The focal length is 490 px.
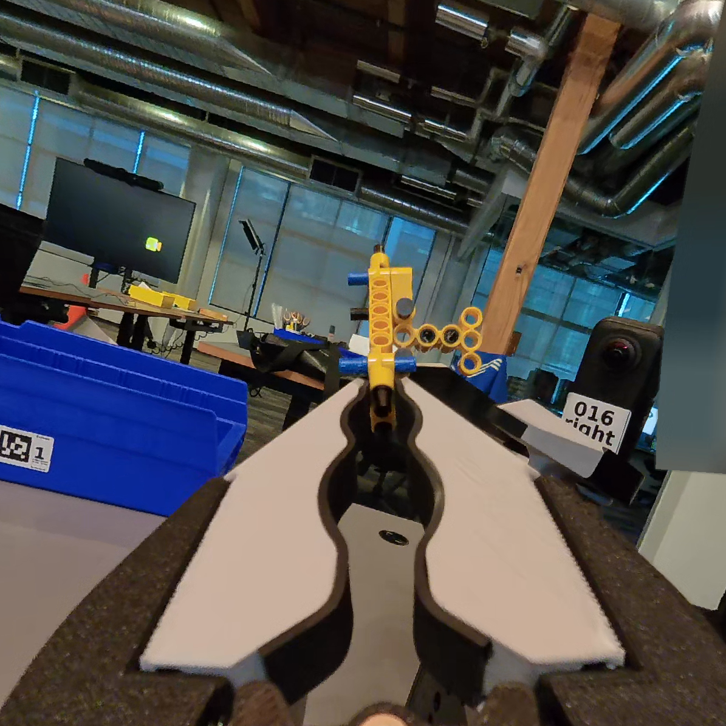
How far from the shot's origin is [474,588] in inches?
2.70

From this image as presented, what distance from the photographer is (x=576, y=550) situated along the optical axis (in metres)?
0.075

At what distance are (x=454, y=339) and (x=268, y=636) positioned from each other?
125 millimetres

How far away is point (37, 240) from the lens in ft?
6.656

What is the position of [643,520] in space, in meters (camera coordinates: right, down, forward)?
(2.702, 1.520, 4.405)

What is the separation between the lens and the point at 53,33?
5191 mm

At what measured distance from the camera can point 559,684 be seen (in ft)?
0.181

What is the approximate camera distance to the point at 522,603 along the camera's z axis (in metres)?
0.066

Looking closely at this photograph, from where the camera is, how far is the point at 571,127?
2762mm

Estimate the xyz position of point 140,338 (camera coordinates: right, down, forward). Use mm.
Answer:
(-1837, -171, 4238)

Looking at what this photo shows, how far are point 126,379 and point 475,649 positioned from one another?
0.595 meters

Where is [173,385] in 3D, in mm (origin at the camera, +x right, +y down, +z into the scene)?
(-221, 30, 589)

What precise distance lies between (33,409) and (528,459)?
374mm

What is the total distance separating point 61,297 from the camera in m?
2.633

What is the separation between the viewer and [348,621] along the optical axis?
0.231ft
